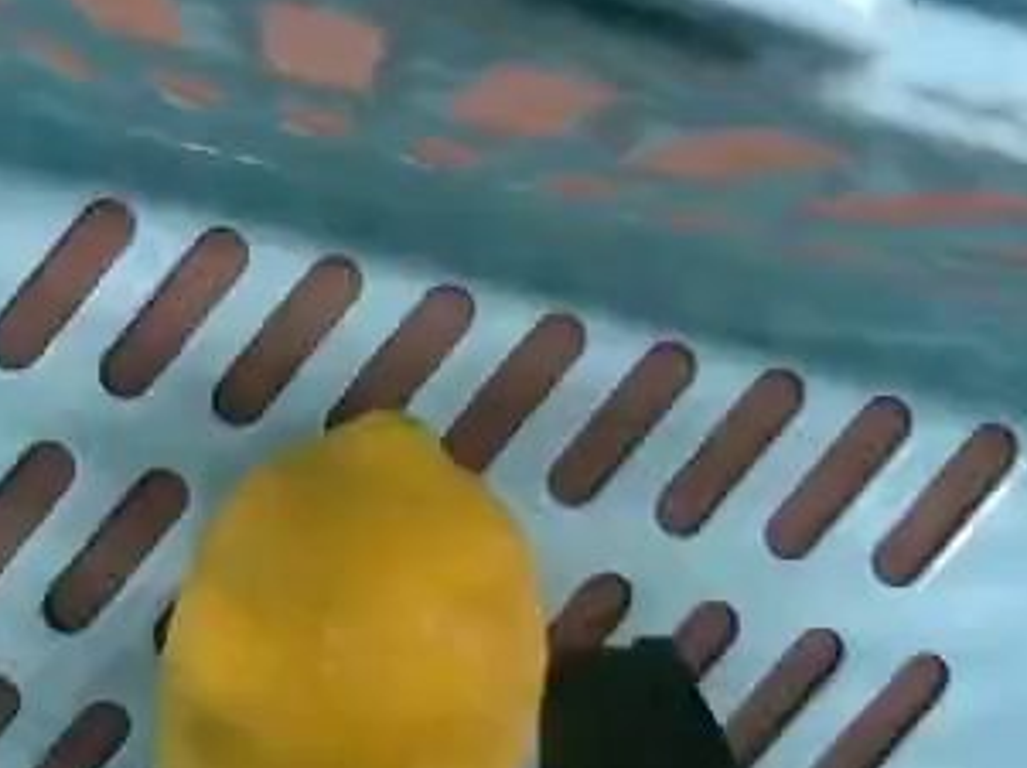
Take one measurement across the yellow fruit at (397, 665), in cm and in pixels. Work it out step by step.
Physical size ≈ 6.3 cm
Endpoints: (159, 706), (546, 641)
Apparent size = √((546 − 159)² + (706 − 641)²) = 392 px
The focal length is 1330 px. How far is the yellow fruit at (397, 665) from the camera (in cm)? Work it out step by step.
Depth = focal length × physical size / apparent size = 1330 × 6.3 / 392 = 21.4 cm
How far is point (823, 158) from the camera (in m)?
0.109
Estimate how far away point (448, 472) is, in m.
0.212
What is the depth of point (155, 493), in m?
0.252
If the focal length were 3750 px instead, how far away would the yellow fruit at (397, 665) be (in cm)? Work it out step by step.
Depth = focal length × physical size / apparent size = 3750 × 6.3 / 392 = 60.3 cm
